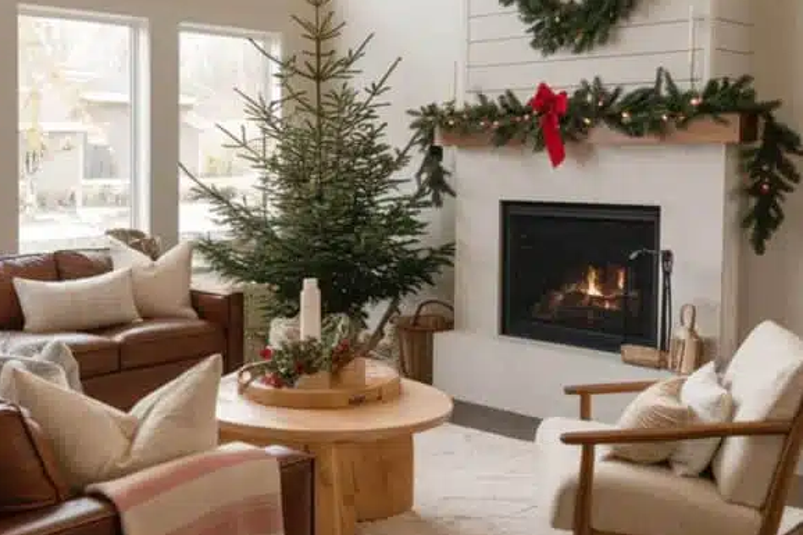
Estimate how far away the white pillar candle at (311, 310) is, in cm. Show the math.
Endpoints: (310, 278), (310, 341)
True size ~ 26.0 cm
Size in pixels = 341 - 278 = 63 px
Focal length ~ 970 px
Depth = focal length * true size / size in pixels = 970 * 26.0 / 63 = 400.3 cm
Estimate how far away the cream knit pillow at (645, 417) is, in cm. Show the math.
Endpoints: (676, 379), (633, 464)
True size ~ 31.2 cm
Size in pixels = sqrt((676 - 633)**2 + (464 - 379)**2) = 95 px
Depth = focal length * true size / size in pixels = 970 * 31.2 / 95 = 318.6 cm
